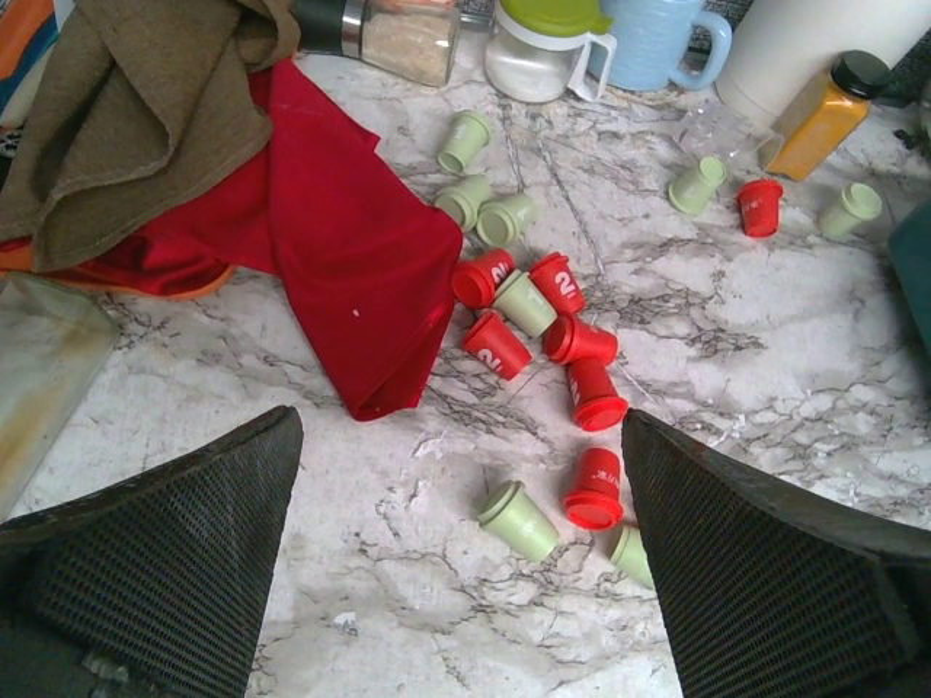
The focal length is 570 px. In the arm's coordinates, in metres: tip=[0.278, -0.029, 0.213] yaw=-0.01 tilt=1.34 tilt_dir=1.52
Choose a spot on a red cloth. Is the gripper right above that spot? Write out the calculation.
Red cloth: at (314, 214)
Spot straight below the gripper: (392, 536)
Offset right in the picture ≈ -0.067 m
Offset up in the picture ≈ 0.204 m
Picture right, in the arm's axes = (cos(yaw), sin(yaw)) = (cos(-0.01), sin(-0.01)) = (1.000, -0.010)
Picture up, in the arm's axes = (-sin(yaw), cos(yaw)) = (0.010, 1.000)
Move = offset right × picture right + offset up × picture up = -0.067 × (1.000, -0.010) + 0.204 × (0.010, 1.000) = (-0.065, 0.205) m
Target = tip + move = (0.278, -0.029) + (-0.065, 0.205) = (0.213, 0.176) m
Distance to move = √((-0.065)² + 0.205²) = 0.215 m
Lined up (within 0.02 m)? 0.215 ≥ 0.02, so no
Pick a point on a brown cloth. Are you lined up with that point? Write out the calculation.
Brown cloth: at (143, 117)
Spot straight below the gripper: (392, 536)
Offset right in the picture ≈ -0.184 m
Offset up in the picture ≈ 0.255 m
Picture right, in the arm's axes = (cos(yaw), sin(yaw)) = (cos(-0.01), sin(-0.01)) = (1.000, -0.010)
Picture up, in the arm's axes = (-sin(yaw), cos(yaw)) = (0.010, 1.000)
Move = offset right × picture right + offset up × picture up = -0.184 × (1.000, -0.010) + 0.255 × (0.010, 1.000) = (-0.181, 0.257) m
Target = tip + move = (0.278, -0.029) + (-0.181, 0.257) = (0.097, 0.228) m
Distance to move = √((-0.181)² + 0.257²) = 0.314 m
Lined up (within 0.02 m)? 0.314 ≥ 0.02, so no
